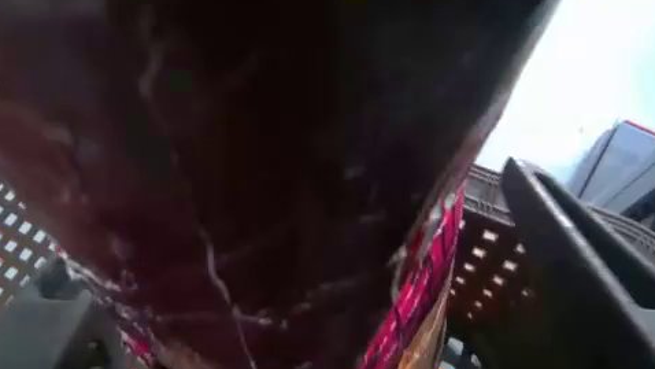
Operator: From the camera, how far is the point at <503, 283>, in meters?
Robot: Estimated at 0.184 m.
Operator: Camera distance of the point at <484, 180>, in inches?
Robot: Roughly 6.5 in.
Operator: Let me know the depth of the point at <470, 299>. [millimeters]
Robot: Somewhere near 197 mm.
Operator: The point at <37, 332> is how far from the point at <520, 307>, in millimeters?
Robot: My estimate is 172 mm.
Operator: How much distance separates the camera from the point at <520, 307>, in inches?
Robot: 7.3 in or so.
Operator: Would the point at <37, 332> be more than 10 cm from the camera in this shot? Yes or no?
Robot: no
